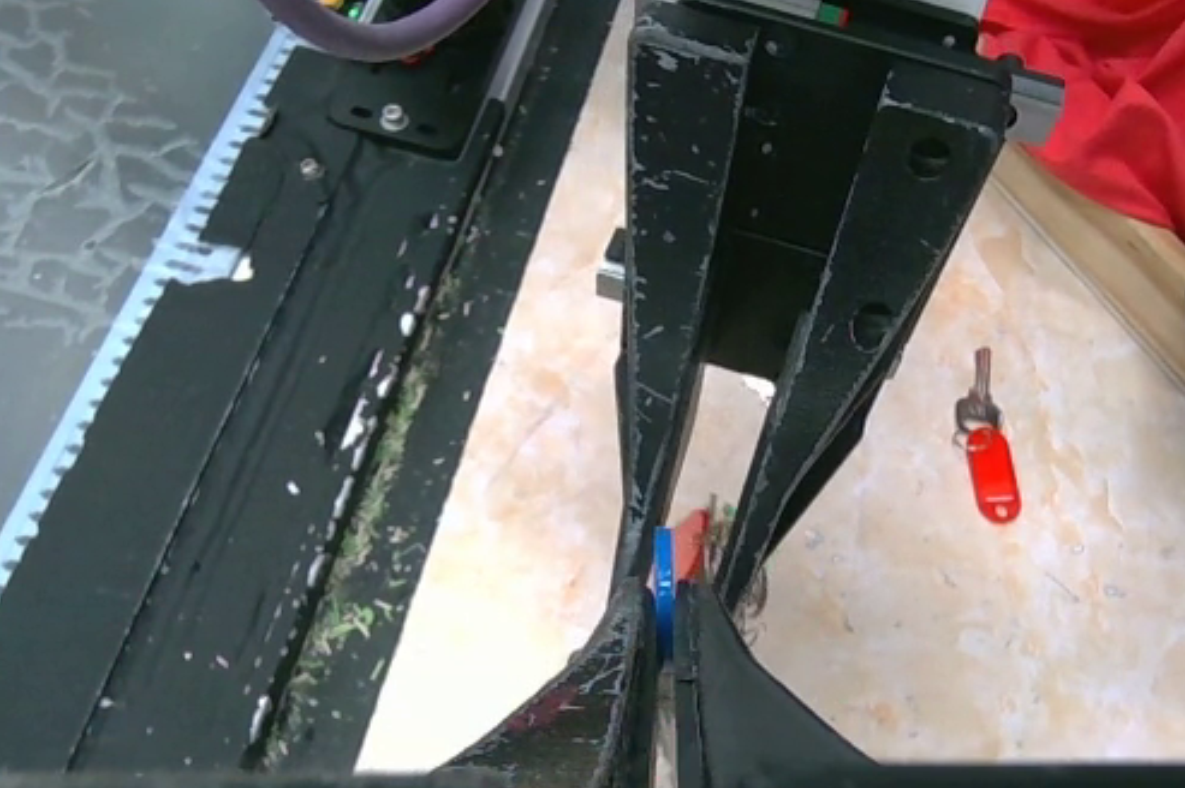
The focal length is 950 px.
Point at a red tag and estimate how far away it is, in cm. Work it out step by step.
Pixel: (991, 462)
Opposite edges: (984, 429), (1002, 521)
Apparent size = sqrt((1002 - 984)**2 + (521 - 429)**2) = 94 px
True size ~ 4.6 cm
Distance from the camera = focal length * true size / apparent size = 950 * 4.6 / 94 = 46.5 cm
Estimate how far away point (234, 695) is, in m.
0.38
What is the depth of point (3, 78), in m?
0.47
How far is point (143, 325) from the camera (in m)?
0.43
